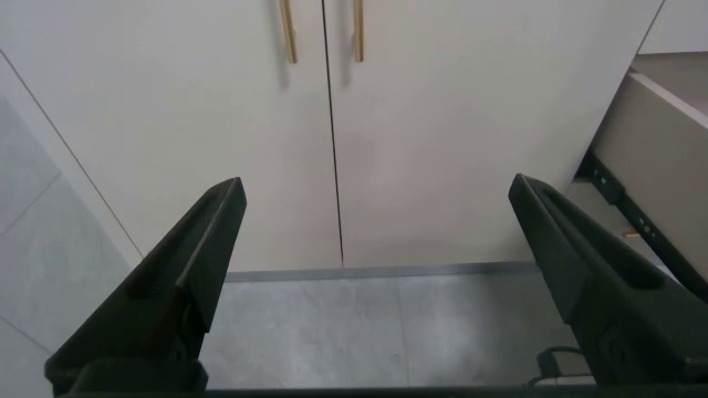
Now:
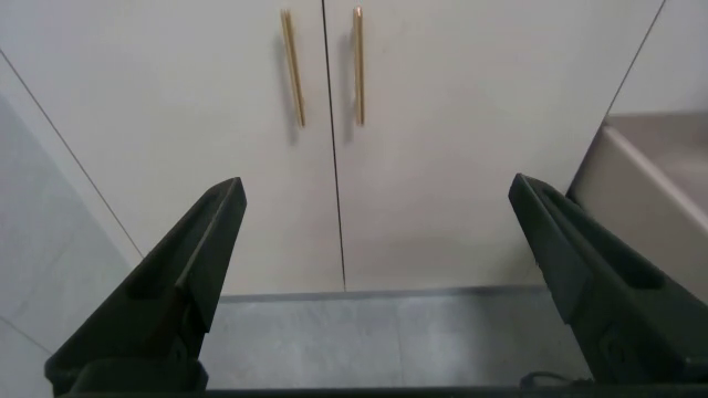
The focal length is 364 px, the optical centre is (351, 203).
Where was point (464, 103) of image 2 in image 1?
[475, 41]
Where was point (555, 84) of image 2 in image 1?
[579, 19]
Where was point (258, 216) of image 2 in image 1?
[247, 178]
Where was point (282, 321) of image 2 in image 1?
[276, 302]
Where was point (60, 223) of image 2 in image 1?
[24, 182]
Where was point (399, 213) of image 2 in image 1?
[402, 177]
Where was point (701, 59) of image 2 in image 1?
out of view
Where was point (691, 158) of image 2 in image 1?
out of view
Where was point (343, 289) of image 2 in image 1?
[341, 266]
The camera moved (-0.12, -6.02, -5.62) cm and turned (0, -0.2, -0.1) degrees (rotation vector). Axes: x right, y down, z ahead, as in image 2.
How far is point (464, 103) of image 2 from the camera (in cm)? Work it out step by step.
Same point in image 1: (475, 41)
Lens distortion: small
Corrected for the turn = (475, 41) rotated by (0, 0.2, 0.1) degrees = (477, 41)
Parallax in y = 41 - 103 = -62 px
Pixels from centre = 41 - 203 = -162 px
Depth = (focal length * move down - pixels from centre * move ahead) / parallax = (364 * (-6.02) - (-162) * (-5.62)) / (-62) = (-2191.28 - 910.44) / (-62) = -3101.72 / (-62) = 50.0 cm
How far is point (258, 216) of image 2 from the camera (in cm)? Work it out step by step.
Same point in image 1: (247, 178)
Lens distortion: small
Corrected for the turn = (247, 178) rotated by (0, 0.2, 0.1) degrees = (248, 178)
Parallax in y = 178 - 216 = -38 px
Pixels from centre = 178 - 203 = -25 px
Depth = (focal length * move down - pixels from centre * move ahead) / parallax = (364 * (-6.02) - (-25) * (-5.62)) / (-38) = (-2191.28 - 140.5) / (-38) = -2331.78 / (-38) = 61.4 cm
